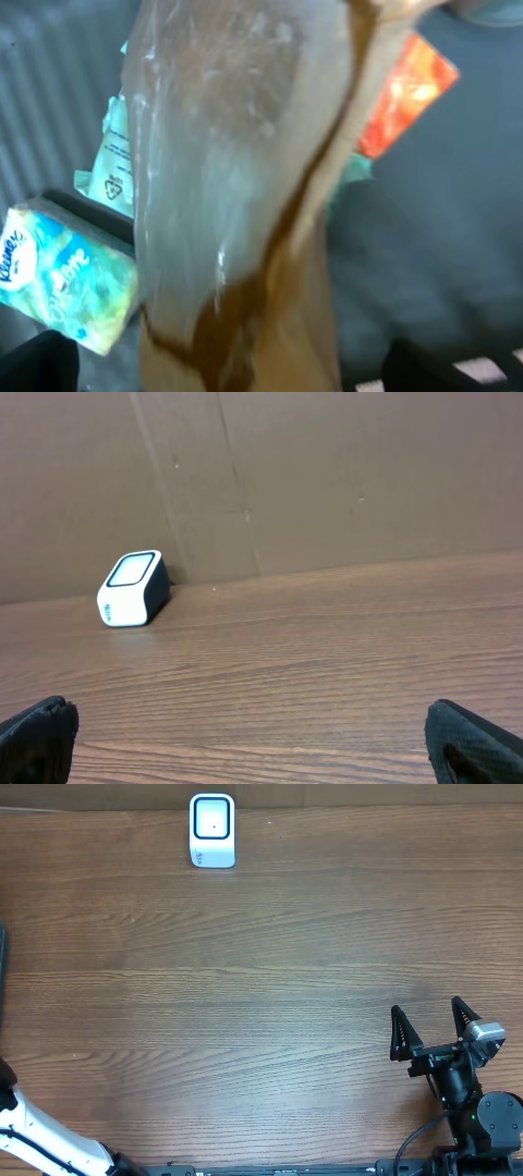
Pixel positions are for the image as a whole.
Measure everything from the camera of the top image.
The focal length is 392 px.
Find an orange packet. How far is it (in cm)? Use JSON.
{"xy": [404, 89], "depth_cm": 15.7}
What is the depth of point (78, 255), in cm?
18.5
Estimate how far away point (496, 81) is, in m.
0.176
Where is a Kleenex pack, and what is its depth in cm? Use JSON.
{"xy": [64, 277], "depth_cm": 18.8}
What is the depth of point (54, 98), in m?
0.199
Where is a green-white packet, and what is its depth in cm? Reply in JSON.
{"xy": [117, 156], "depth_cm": 18.0}
